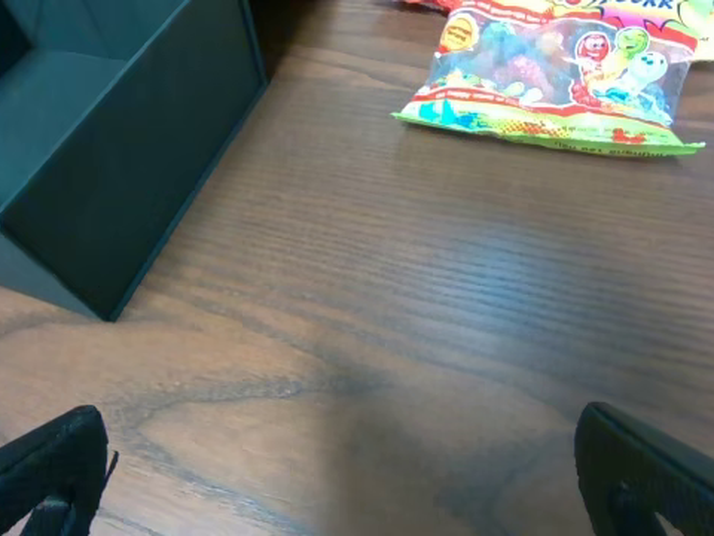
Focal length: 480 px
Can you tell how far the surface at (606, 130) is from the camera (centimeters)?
The range from the camera to the surface at (606, 130) is 23.7 centimetres.
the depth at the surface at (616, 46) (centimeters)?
The distance from the camera to the surface at (616, 46) is 26.2 centimetres.
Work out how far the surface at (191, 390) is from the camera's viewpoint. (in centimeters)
Relative to the camera, the surface at (191, 390) sits at a depth of 20.3 centimetres.
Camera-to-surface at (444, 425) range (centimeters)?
The surface at (444, 425) has a depth from the camera of 19.1 centimetres.
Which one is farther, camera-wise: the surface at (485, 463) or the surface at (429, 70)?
Measured from the camera, the farther of the surface at (485, 463) and the surface at (429, 70) is the surface at (429, 70).
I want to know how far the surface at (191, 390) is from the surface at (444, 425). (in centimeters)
Straight-line distance, the surface at (191, 390) to the surface at (444, 425): 10.6 centimetres.
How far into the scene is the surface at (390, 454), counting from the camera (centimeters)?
The image puts the surface at (390, 454) at a depth of 18.6 centimetres.
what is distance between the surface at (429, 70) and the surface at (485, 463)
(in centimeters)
The direct distance between the surface at (429, 70) and the surface at (485, 463) works out to 23.2 centimetres.
